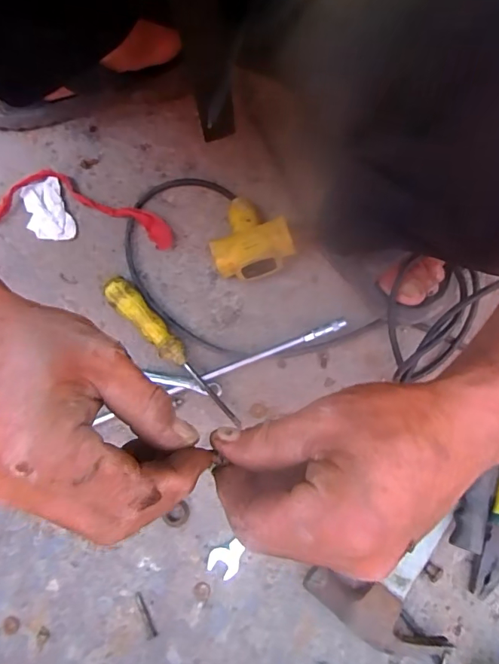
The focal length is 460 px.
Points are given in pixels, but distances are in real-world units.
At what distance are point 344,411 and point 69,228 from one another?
0.428 meters

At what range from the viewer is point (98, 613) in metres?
0.432

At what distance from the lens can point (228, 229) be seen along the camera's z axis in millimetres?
528

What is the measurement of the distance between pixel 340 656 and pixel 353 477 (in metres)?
0.330

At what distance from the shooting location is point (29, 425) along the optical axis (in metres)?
0.177

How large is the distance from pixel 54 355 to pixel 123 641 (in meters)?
0.359

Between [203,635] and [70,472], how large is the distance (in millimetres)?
335

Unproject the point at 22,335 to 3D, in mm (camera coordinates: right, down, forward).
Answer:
(-97, 1, 197)

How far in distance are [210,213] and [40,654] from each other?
0.467 meters

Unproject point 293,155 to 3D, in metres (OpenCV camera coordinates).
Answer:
(0.051, -0.204, 0.535)

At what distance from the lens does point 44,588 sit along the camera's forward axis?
43.6 centimetres

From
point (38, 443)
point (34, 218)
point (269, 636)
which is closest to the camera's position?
point (38, 443)

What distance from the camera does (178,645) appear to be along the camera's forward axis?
0.423m

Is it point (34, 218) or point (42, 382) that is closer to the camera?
point (42, 382)

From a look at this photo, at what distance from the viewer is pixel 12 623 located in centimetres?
42.8

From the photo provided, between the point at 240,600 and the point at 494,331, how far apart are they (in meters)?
0.341

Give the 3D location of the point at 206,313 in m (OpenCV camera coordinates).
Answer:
(-0.046, -0.020, 0.505)

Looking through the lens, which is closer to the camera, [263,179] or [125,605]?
[125,605]

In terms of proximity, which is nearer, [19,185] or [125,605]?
[125,605]

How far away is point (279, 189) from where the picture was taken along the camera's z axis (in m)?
0.538

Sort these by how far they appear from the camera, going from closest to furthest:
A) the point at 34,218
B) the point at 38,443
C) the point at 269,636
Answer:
the point at 38,443
the point at 269,636
the point at 34,218

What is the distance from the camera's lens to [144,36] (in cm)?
49.8

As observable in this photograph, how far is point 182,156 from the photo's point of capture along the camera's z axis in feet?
1.792
